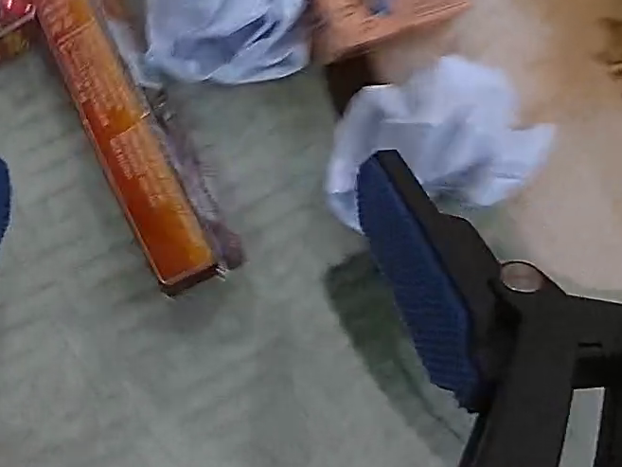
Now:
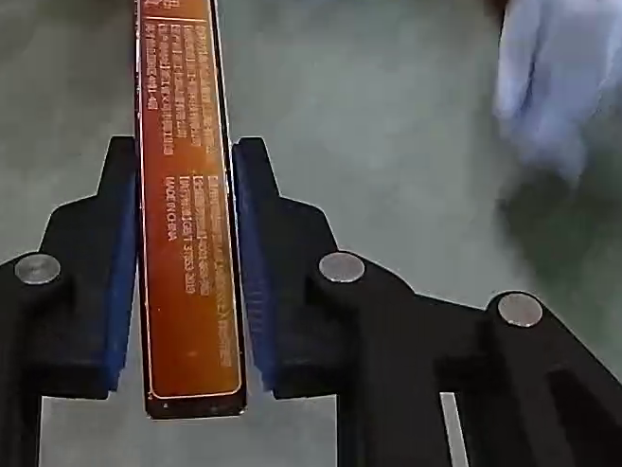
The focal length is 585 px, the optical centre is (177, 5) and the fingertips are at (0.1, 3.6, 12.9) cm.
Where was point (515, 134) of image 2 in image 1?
[343, 216]
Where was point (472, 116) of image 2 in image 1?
[309, 197]
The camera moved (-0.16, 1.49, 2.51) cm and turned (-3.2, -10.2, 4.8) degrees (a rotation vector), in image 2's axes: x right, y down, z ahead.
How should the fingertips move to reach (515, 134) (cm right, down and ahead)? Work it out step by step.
In image 1: (343, 216)
Lens distortion: too large to triangulate
Depth ≈ 11.3 cm
Right of the camera ≈ 7.6 cm
Down from the camera ≈ 2.9 cm
From the fingertips = (right, down, depth) − fingertips = (7.6, 2.9, 11.3) − (0.1, 3.6, 12.9) = (7.5, -0.7, -1.6) cm
Between the fingers? no
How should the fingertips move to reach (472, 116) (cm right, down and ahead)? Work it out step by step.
In image 1: (309, 197)
Lens distortion: large, but it mostly cancels out here
With the camera's turn undone = (309, 197) rotated by (3.2, 10.2, -4.8) degrees = (436, 155)
Shift in y = 155 − 116 = 39 px
Pixels from centre = 155 − 5 = 150 px
Depth = (focal length × move down − pixels from centre × move ahead) / shift = (585 × 1.49 − 150 × 2.51) / 39 = (871.65 − 376.5) / 39 = 495.15 / 39 = 12.7 cm
Right of the camera ≈ 7.1 cm
Down from the camera ≈ 2.7 cm
From the fingertips = (right, down, depth) − fingertips = (7.1, 2.7, 12.7) − (0.1, 3.6, 12.9) = (7.0, -0.9, -0.2) cm
Between the fingers? no
